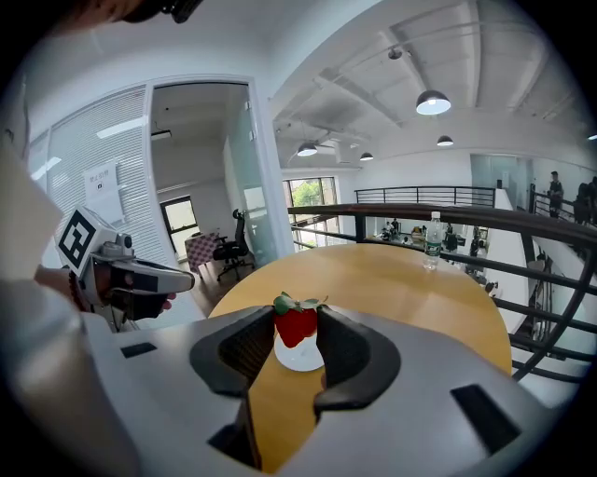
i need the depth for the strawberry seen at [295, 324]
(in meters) about 0.10 m
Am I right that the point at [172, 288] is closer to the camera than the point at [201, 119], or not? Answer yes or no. yes
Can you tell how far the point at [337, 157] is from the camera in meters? about 3.96 m
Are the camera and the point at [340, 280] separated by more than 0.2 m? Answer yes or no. yes
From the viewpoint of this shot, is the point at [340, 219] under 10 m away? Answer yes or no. yes
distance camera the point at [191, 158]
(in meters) about 3.01 m
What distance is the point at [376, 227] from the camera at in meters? about 6.05 m
